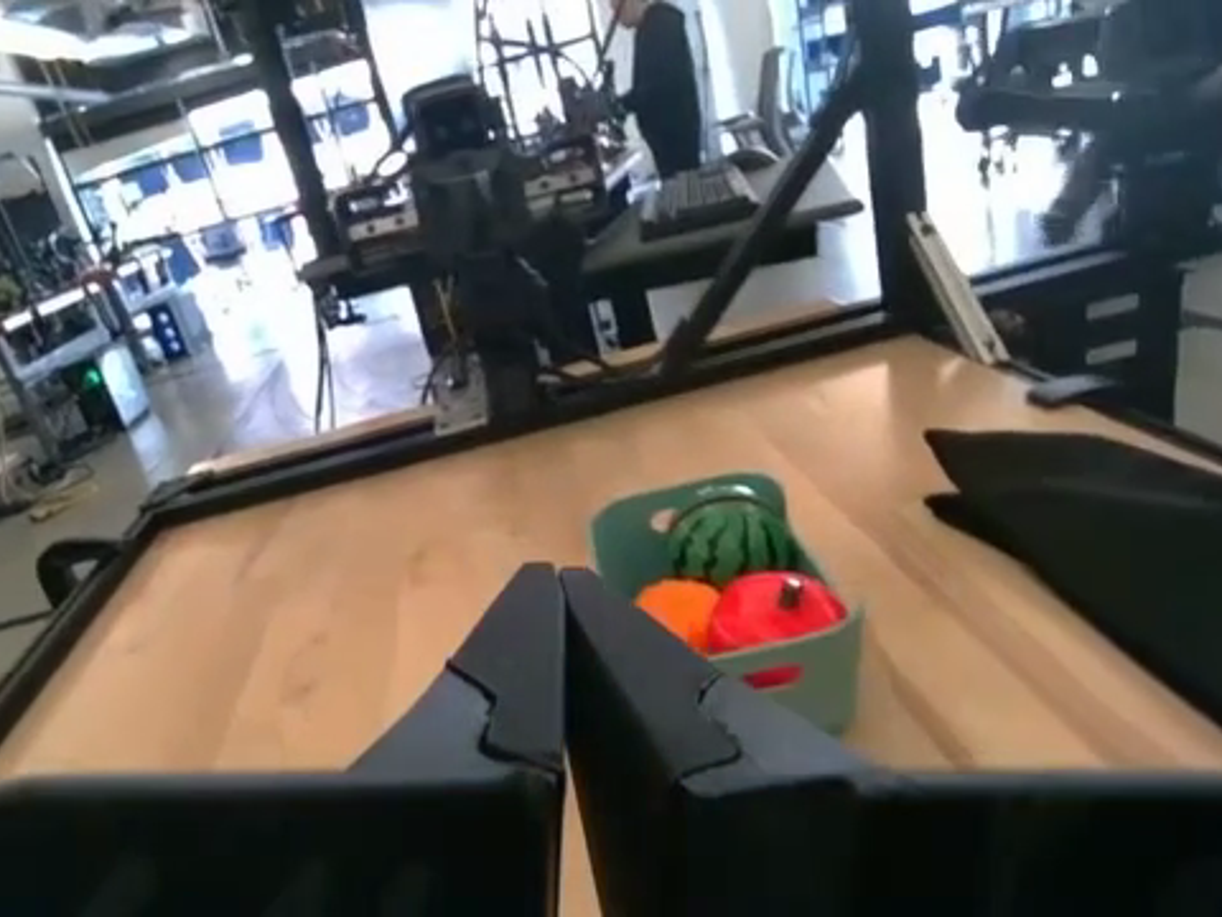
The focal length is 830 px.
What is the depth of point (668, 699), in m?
0.069
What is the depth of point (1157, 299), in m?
0.715
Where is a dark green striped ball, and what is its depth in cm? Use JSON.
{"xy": [729, 538], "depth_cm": 39.9}
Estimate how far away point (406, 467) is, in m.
0.737
